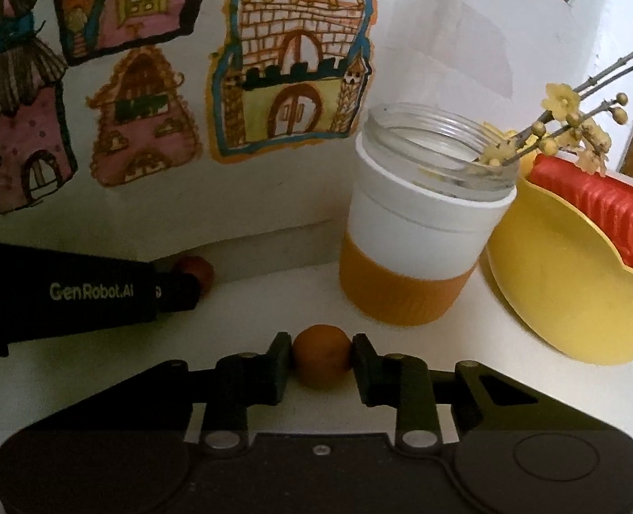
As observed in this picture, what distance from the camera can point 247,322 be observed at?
181 millimetres

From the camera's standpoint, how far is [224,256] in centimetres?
19.1

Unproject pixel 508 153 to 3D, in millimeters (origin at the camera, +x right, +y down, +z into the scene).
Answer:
(86, -47, 129)

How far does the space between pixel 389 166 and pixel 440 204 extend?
28 mm

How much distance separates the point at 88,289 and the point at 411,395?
80 millimetres

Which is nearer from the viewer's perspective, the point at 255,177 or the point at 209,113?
the point at 209,113

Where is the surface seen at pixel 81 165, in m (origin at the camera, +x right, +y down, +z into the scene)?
(-0.100, -0.039, 0.115)

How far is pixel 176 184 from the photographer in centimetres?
14.3

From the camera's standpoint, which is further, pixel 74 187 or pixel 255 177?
pixel 255 177

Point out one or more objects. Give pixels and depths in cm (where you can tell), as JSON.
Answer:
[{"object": "yellow bowl", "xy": [561, 294], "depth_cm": 14.8}, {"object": "round orange fruit", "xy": [321, 368], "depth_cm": 12.8}, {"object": "glass jar", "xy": [413, 240]}]

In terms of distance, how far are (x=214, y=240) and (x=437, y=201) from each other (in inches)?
4.51

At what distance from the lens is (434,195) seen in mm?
129

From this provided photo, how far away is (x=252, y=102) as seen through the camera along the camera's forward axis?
13.6 centimetres

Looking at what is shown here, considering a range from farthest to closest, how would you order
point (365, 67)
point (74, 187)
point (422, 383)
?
point (365, 67) > point (74, 187) > point (422, 383)

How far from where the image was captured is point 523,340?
0.189 meters

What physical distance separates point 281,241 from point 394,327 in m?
0.085

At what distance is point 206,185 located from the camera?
0.152m

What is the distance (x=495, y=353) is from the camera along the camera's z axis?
181mm
